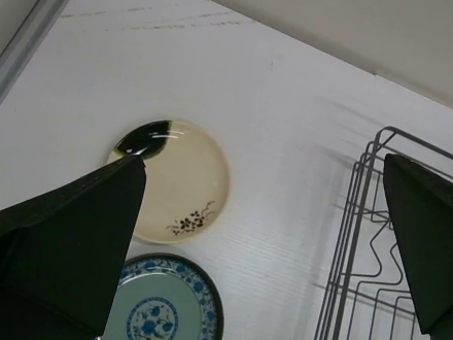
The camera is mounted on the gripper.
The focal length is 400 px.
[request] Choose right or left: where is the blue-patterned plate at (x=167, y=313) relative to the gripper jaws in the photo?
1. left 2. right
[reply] 1
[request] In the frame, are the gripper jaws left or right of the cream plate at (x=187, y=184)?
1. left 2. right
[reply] 2
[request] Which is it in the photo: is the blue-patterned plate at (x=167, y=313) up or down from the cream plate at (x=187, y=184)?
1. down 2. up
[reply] 1
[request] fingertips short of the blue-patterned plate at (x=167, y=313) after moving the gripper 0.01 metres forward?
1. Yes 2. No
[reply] 1
